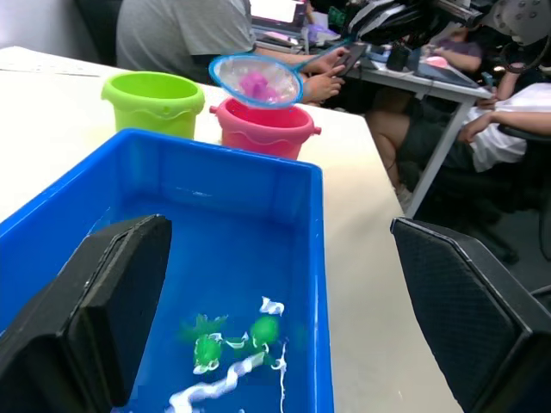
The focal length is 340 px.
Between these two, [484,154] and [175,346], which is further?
[484,154]

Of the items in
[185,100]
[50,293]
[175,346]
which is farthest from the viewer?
[185,100]

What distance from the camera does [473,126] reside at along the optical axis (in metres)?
1.23

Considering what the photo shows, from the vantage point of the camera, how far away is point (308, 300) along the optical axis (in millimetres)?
195

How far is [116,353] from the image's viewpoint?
0.06 metres

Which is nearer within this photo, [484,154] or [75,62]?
[75,62]

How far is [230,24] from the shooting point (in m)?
0.88

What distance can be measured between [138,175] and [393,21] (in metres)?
0.28

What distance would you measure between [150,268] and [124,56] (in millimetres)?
1076

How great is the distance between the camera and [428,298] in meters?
0.08

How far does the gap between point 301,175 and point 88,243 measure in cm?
27.3

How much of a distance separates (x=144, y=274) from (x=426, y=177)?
4.949 feet

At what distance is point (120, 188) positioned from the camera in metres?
0.32

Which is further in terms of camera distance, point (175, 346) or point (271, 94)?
point (271, 94)

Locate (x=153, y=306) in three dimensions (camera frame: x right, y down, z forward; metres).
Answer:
(-0.028, 0.025, 0.082)

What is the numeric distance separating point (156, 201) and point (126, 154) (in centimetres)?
5.8

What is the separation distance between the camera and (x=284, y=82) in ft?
0.97

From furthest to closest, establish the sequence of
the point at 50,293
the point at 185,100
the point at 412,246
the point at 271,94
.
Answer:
1. the point at 185,100
2. the point at 271,94
3. the point at 412,246
4. the point at 50,293

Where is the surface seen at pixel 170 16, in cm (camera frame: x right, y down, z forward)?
(-26.6, -49.5, 90.3)

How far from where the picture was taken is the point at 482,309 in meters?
0.06

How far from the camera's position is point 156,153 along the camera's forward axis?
33.9cm

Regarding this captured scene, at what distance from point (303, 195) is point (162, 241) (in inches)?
9.90

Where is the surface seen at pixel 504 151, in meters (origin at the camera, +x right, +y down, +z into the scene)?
(0.916, -0.200, 1.303)
